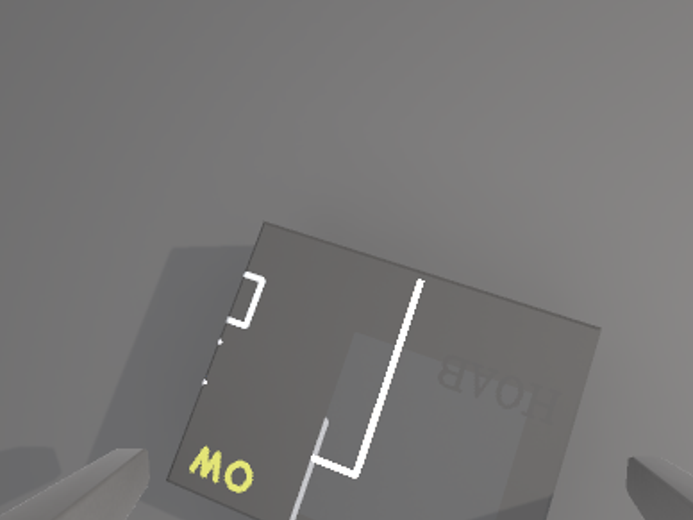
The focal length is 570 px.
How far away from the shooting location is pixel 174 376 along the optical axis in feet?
0.52

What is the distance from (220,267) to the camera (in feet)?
0.53

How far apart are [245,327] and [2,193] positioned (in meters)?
0.10

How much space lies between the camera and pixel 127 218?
0.17 m

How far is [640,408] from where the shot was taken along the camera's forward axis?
13.6 centimetres

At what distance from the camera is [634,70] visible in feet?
0.50

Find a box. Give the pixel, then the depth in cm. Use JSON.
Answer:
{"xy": [388, 417], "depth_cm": 12.1}

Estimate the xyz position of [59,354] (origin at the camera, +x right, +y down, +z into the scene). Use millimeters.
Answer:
(-83, 27, 165)

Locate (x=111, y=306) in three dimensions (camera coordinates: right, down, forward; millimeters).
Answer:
(-68, 14, 165)

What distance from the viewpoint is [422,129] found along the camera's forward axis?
0.16m

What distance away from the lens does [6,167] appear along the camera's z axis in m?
0.18

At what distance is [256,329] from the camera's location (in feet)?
0.42

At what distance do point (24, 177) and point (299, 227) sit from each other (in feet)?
0.30
